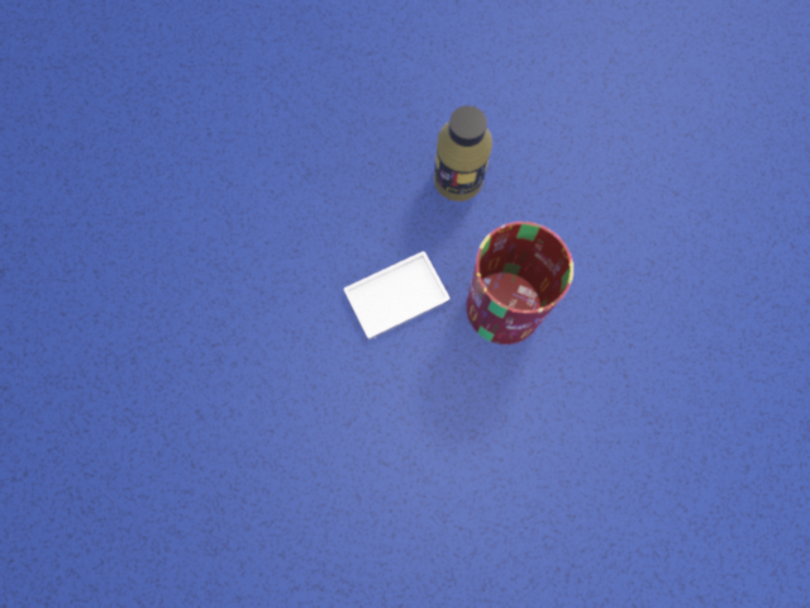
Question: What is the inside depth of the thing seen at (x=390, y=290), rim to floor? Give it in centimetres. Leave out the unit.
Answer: 0.8

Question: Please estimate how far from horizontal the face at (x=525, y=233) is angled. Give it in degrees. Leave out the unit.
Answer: 89

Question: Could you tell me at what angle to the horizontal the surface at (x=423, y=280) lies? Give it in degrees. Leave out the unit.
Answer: 0

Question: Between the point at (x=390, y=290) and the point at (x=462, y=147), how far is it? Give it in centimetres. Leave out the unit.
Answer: 13.8

